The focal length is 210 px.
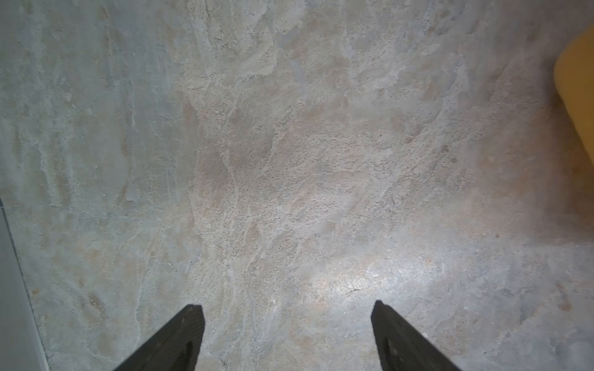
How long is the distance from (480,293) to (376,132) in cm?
17.7

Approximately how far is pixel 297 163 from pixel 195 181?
0.330ft

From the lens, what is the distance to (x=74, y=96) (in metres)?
0.203

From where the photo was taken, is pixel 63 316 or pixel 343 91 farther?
pixel 63 316

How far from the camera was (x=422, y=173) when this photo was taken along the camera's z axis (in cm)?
19.4

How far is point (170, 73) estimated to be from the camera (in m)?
0.198

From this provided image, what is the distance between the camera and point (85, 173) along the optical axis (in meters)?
0.209

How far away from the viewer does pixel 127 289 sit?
0.216 meters

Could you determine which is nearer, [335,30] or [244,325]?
[335,30]

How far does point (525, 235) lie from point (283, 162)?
236 millimetres

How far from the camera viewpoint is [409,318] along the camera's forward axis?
0.205 meters

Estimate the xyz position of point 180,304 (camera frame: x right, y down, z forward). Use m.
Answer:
(-0.113, 0.109, 0.215)

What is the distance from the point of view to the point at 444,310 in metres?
0.203

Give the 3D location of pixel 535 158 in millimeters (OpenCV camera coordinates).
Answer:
(222, -29, 188)

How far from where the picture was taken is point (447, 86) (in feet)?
0.614

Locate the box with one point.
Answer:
[574, 96]

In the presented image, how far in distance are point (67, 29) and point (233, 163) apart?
198 millimetres
